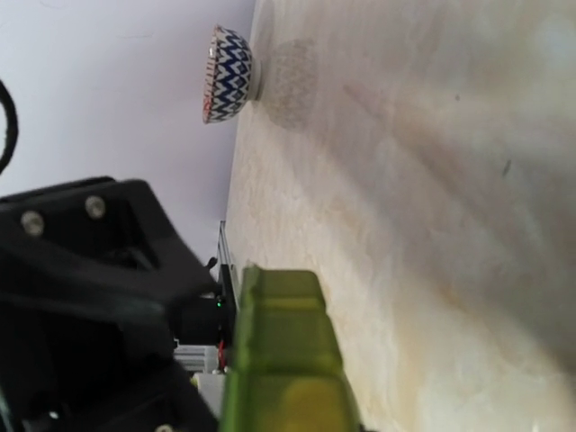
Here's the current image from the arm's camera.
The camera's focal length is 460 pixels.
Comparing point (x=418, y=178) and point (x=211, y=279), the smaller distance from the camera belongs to point (x=211, y=279).
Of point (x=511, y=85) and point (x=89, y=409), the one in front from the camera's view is point (x=511, y=85).
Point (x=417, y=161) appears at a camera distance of 17.3 centimeters.
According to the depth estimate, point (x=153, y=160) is 70.7 centimeters from the camera.
